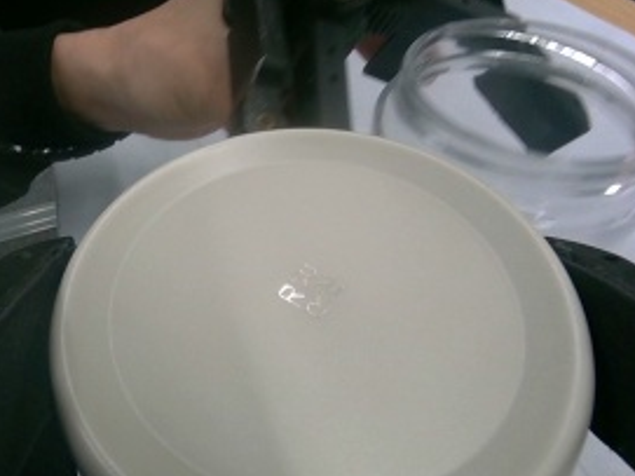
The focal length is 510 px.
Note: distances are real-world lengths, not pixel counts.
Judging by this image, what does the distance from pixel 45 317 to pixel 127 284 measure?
0.01 m

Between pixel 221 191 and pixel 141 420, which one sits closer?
pixel 141 420

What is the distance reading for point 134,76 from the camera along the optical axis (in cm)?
21.8

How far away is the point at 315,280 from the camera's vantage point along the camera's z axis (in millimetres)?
80

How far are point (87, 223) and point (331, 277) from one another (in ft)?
0.91

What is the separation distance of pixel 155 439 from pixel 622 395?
67 mm

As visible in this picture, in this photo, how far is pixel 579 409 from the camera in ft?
0.23

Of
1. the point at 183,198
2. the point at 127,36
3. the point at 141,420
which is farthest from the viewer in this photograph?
the point at 127,36

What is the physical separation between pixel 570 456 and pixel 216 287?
0.05 metres

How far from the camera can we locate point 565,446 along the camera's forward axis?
6.7 centimetres

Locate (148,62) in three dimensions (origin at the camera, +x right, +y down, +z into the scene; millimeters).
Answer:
(-73, -76, 213)

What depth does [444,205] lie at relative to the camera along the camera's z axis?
0.09 meters

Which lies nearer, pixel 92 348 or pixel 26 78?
pixel 92 348

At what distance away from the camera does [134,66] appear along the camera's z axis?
217 millimetres

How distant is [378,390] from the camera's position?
2.80 inches

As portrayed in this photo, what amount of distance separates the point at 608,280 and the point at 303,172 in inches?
1.99

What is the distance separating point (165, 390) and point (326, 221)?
0.04 meters

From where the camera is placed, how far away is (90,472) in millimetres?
60

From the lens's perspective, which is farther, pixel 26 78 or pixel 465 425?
pixel 26 78

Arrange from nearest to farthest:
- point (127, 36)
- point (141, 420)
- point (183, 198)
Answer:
point (141, 420)
point (183, 198)
point (127, 36)

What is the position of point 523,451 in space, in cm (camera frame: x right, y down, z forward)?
(2.5, 2.6, 6.7)

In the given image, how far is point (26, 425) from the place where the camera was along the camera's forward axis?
68 mm

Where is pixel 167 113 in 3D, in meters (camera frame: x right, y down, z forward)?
(-0.067, -0.056, 0.222)
